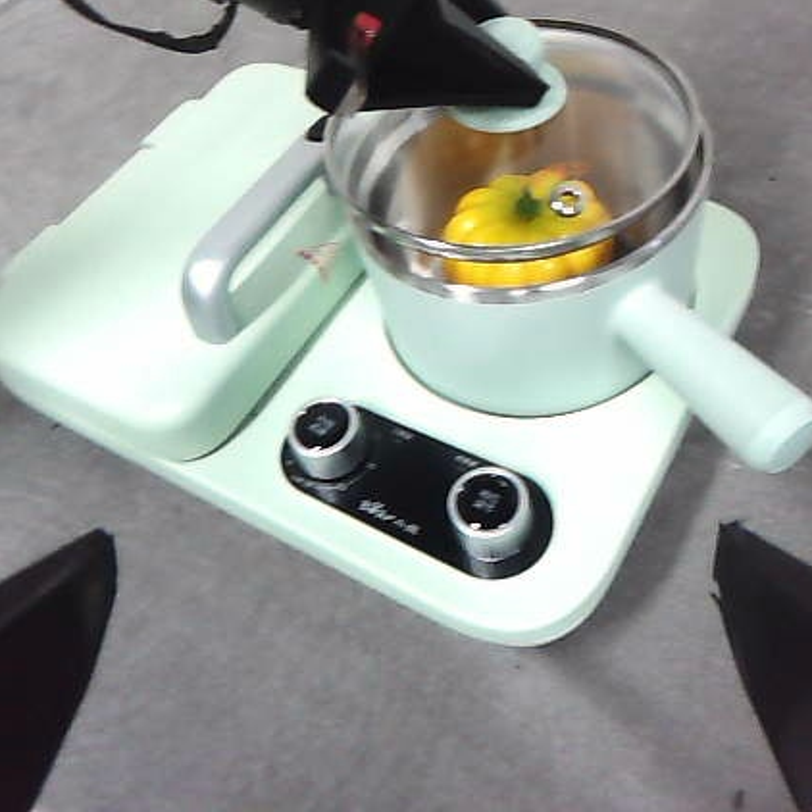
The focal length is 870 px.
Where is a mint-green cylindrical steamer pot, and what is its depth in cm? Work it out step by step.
Location: (553, 349)
Edge pixels: (396, 350), (698, 230)
Size in the image = sqrt((698 - 396)**2 + (350 - 230)**2) = 325 px
Real size ~ 14.3 cm
Distance from the camera = focal length * real size / size in the image = 870 * 14.3 / 325 = 38.3 cm
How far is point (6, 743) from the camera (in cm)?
9.6
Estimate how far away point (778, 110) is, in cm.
56.5
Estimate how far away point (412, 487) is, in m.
0.38
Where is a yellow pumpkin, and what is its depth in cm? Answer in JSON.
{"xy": [535, 206], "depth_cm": 39.9}
